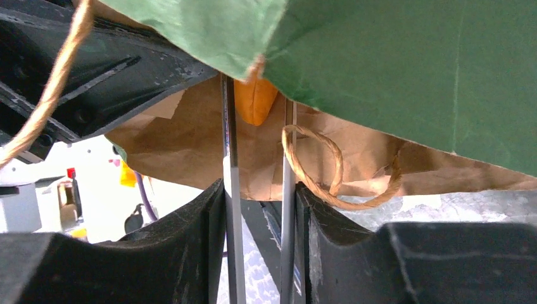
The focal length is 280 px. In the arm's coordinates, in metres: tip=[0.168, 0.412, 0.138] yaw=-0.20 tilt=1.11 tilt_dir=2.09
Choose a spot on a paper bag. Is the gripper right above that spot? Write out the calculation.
Paper bag: at (172, 147)
Going straight down, the gripper lands at: (317, 175)
Gap right in the picture ≈ -0.068 m
Gap up in the picture ≈ 0.016 m
Picture right, in the arm's axes = (cos(yaw), sin(yaw)) = (cos(-0.20), sin(-0.20)) = (0.980, -0.199)
Picture up, in the arm's axes = (-sin(yaw), cos(yaw)) = (0.199, 0.980)
Move = gap right × picture right + gap up × picture up = -0.068 × (0.980, -0.199) + 0.016 × (0.199, 0.980) = (-0.063, 0.029) m
Goal = tip + move = (0.168, 0.412) + (-0.063, 0.029) = (0.105, 0.441) m
Distance to move = √((-0.063)² + 0.029²) = 0.069 m
Lined up (within 0.02 m)? 0.069 ≥ 0.02, so no
